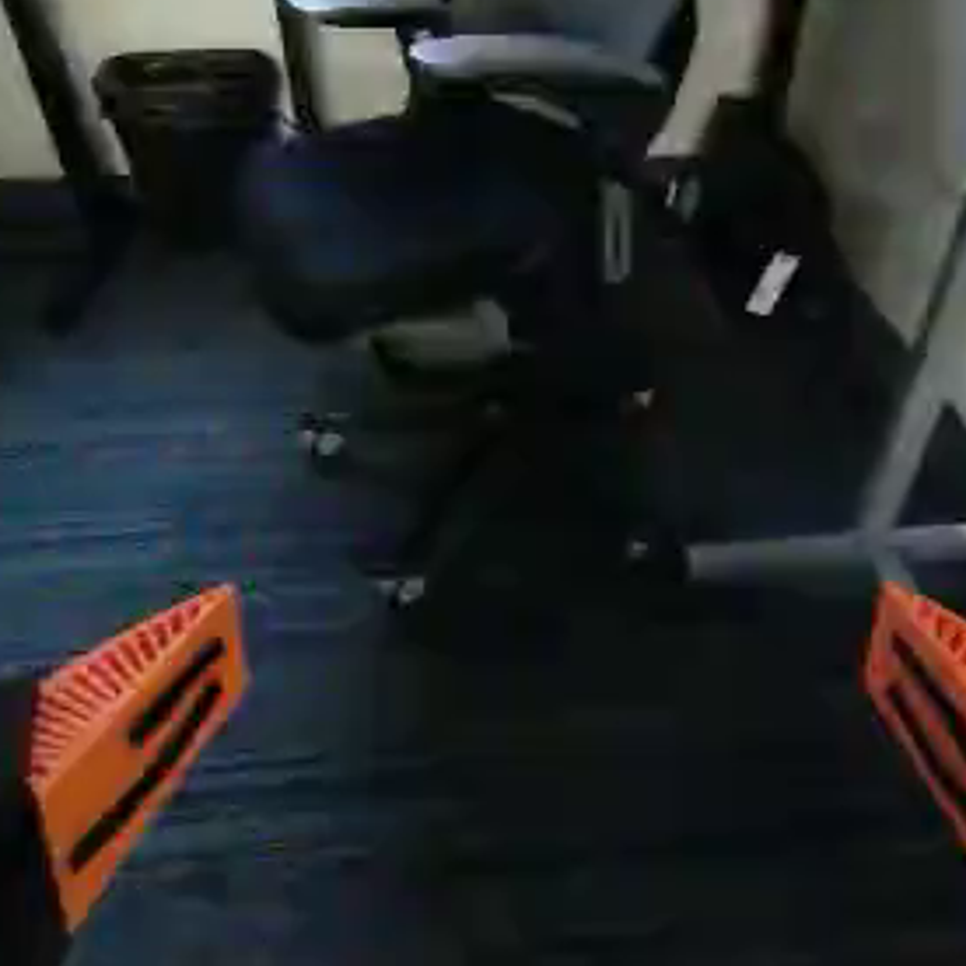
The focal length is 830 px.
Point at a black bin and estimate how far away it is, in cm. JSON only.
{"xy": [194, 113], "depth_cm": 184.6}
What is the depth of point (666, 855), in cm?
96.4
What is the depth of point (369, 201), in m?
1.074
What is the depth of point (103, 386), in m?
1.635
